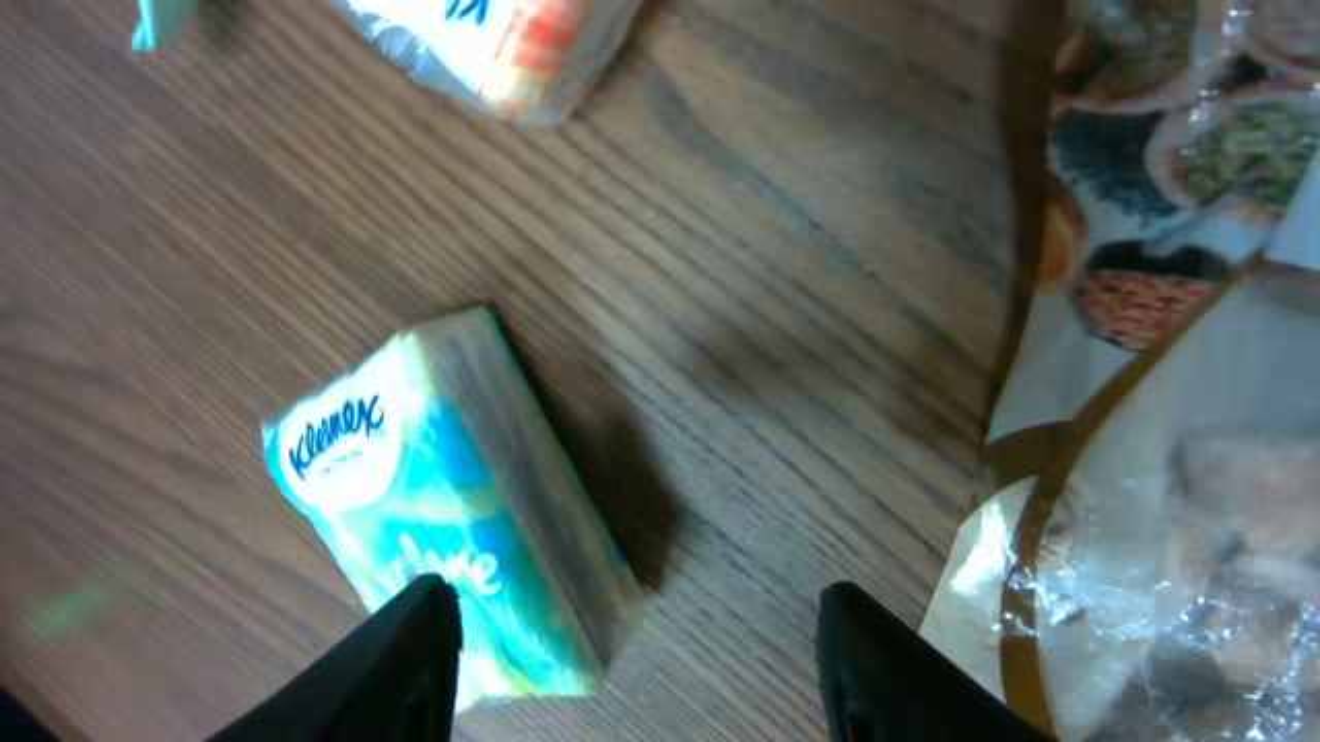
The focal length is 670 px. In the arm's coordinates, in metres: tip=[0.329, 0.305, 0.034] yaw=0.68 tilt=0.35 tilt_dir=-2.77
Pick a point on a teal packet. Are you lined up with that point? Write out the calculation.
Teal packet: pixel (415, 456)
Where the gripper would land: (723, 482)
Offset right in the picture ≈ -0.049 m
Offset up in the picture ≈ 0.011 m
Picture right, in the arm's axes = (cos(yaw), sin(yaw)) = (cos(0.68), sin(0.68)) = (0.778, 0.629)
Picture up, in the arm's axes = (-sin(yaw), cos(yaw)) = (-0.629, 0.778)
Move = offset right × picture right + offset up × picture up = -0.049 × (0.778, 0.629) + 0.011 × (-0.629, 0.778) = (-0.045, -0.022) m
Target = tip + move = (0.329, 0.305) + (-0.045, -0.022) = (0.284, 0.283) m
Distance to move = √((-0.045)² + (-0.022)²) = 0.050 m
Lined up (within 0.02 m)? 0.050 ≥ 0.02, so no
